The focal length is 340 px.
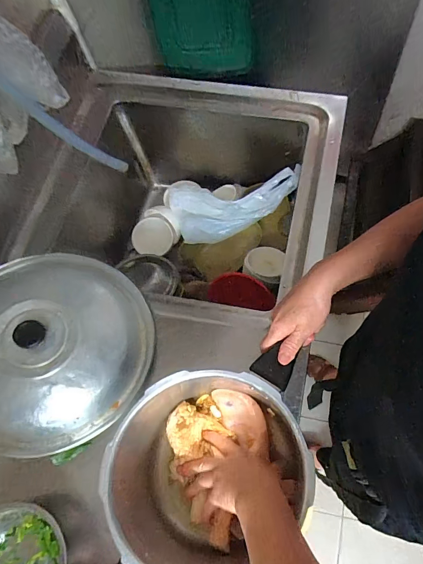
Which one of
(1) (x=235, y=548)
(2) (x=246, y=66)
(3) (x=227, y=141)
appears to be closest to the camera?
(1) (x=235, y=548)

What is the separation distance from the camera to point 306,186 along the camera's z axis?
721mm

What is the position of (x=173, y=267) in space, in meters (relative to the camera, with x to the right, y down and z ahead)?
(-0.088, -0.029, 0.965)

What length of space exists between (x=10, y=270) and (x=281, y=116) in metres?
0.631

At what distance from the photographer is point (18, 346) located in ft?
1.806

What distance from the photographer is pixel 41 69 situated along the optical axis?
0.609 m

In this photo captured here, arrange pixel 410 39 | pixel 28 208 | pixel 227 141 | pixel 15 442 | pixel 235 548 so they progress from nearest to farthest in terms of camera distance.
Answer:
pixel 235 548 → pixel 15 442 → pixel 28 208 → pixel 227 141 → pixel 410 39

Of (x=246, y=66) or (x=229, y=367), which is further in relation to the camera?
(x=246, y=66)

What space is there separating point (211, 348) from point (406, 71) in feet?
3.951

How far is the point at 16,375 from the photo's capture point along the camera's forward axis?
532 millimetres

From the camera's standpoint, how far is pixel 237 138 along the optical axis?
0.924 m

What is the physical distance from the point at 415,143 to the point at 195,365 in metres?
1.353

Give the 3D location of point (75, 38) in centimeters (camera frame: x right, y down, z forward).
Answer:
(-28.4, -52.5, 89.3)

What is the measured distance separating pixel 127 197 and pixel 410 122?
43.36 inches

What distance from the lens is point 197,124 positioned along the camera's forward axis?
0.880 metres

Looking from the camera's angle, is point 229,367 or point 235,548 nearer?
point 235,548

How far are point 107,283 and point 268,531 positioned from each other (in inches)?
19.16

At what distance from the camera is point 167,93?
2.873 ft

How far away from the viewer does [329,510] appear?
109.4cm

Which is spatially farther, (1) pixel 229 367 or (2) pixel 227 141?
(2) pixel 227 141

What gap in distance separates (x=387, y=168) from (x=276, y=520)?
1516 mm

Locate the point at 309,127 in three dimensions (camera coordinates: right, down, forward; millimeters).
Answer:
(226, -330, 775)

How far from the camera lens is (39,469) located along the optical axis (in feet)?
1.834
